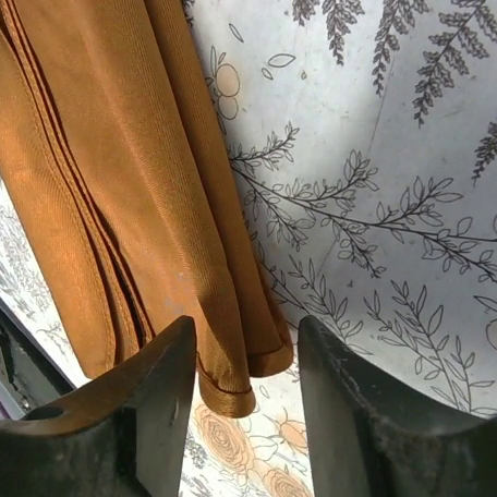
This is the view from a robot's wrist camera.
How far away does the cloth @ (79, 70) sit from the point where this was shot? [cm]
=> 18.2 cm
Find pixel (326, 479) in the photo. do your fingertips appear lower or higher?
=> higher
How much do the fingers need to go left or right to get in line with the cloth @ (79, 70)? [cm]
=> 6.5 cm to the left
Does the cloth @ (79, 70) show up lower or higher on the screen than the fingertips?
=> higher
